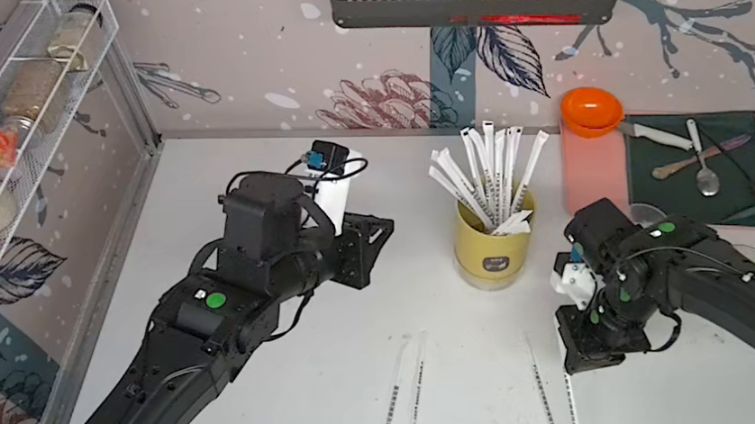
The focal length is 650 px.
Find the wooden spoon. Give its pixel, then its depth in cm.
(659, 174), 115.9 cm
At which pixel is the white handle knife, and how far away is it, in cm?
(639, 129), 121.8 cm
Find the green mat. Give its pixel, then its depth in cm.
(733, 173), 115.4 cm
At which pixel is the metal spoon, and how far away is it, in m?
(708, 183), 1.146 m
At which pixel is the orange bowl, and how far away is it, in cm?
(586, 112), 120.4 cm
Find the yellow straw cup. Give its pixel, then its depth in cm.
(487, 261), 94.0 cm
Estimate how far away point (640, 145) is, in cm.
120.9
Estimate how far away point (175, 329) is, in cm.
52.4
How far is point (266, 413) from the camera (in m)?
0.90
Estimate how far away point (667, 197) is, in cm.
113.0
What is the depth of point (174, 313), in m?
0.53
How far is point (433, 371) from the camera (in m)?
0.93
